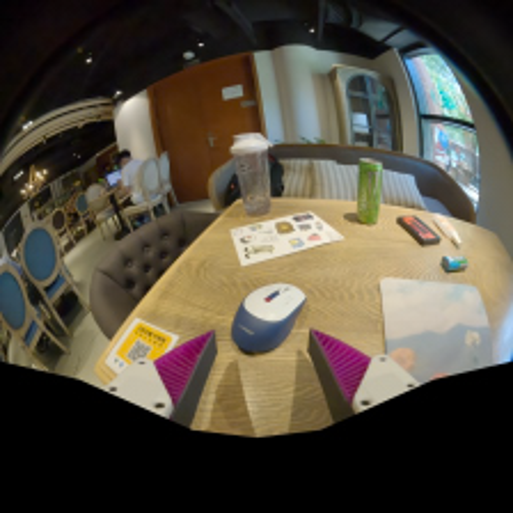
the mouse located at (264, 319) z distance from camera:
9 inches
